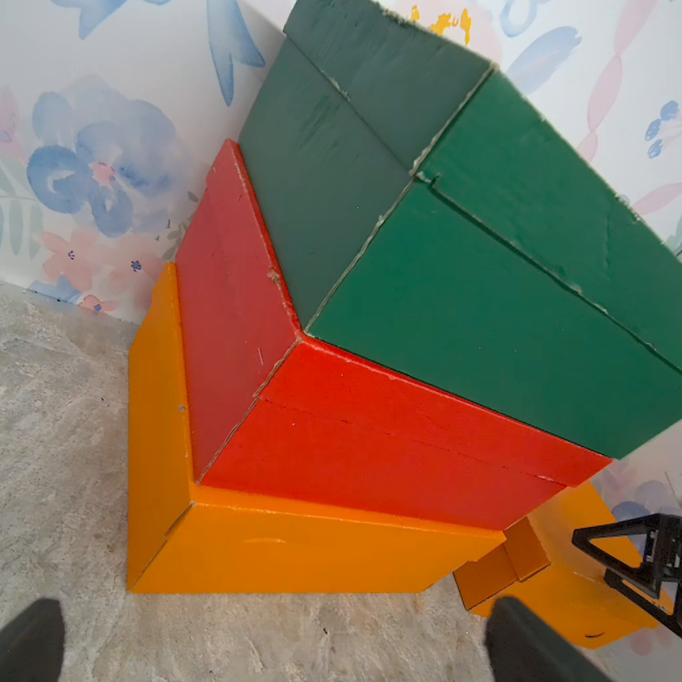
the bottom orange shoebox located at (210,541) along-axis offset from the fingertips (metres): 0.150
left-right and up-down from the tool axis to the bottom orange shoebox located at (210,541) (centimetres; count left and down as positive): (+4.6, +14.3)
